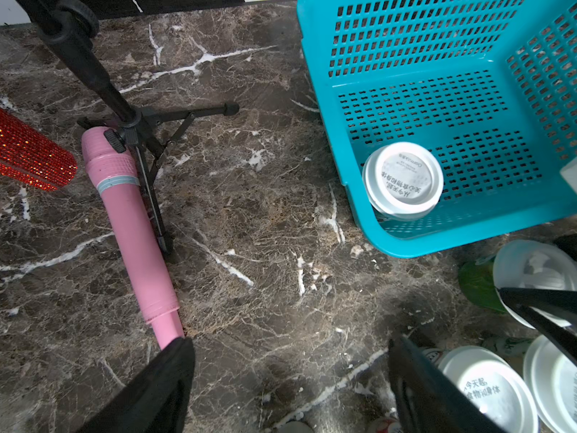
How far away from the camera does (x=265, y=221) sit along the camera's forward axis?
0.29 metres

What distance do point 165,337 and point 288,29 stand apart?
406 millimetres

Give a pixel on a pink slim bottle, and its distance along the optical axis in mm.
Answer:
(130, 224), 243 mm

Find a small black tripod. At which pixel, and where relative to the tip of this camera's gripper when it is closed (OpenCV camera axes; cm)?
(146, 123), offset (-13.5, -13.0, 13.2)

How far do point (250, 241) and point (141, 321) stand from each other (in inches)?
5.24

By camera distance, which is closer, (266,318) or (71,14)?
(71,14)

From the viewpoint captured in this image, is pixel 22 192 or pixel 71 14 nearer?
pixel 71 14

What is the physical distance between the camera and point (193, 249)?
0.898 feet

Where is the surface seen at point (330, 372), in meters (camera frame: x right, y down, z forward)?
(0.043, 0.149, 0.251)

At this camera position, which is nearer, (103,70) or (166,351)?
(166,351)

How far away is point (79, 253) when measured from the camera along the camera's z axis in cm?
26.6

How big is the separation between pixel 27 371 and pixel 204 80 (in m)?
0.35

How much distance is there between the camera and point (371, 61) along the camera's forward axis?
31.4 cm

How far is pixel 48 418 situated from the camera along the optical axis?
230 millimetres

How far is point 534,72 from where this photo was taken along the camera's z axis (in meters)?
0.32

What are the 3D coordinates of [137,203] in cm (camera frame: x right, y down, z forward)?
(-15.6, -1.3, 25.2)

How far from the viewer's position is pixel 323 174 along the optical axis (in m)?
0.30

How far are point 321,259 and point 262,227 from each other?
0.08 meters

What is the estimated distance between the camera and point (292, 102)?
0.33m
